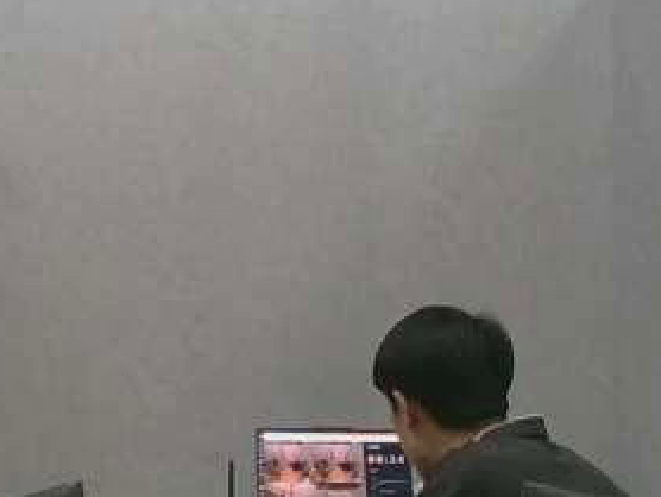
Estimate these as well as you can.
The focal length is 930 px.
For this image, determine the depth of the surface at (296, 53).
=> Maybe 236.6 cm.
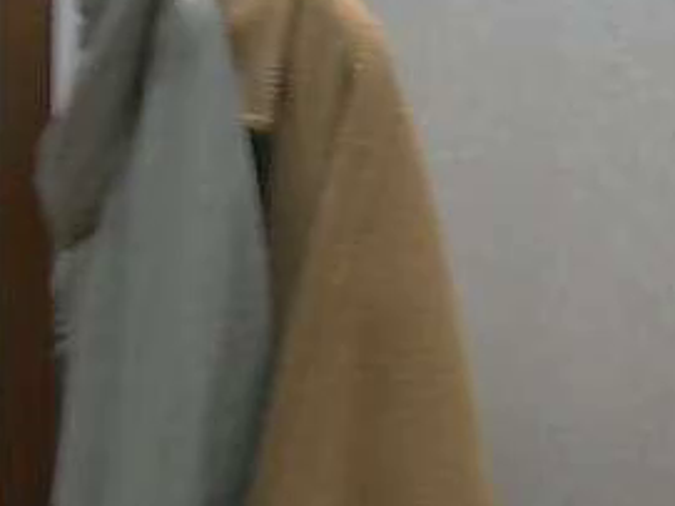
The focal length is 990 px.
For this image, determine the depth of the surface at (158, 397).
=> Maybe 42.5 cm.
